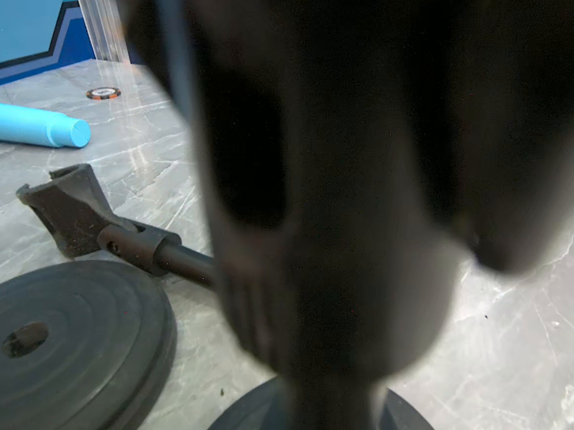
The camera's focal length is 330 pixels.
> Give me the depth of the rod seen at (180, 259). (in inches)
7.9
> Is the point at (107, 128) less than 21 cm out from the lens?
No
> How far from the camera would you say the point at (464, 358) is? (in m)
0.169
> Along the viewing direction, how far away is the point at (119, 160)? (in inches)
13.2
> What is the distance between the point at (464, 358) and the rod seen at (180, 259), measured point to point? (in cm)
16.5
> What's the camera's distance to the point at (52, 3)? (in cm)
59.3
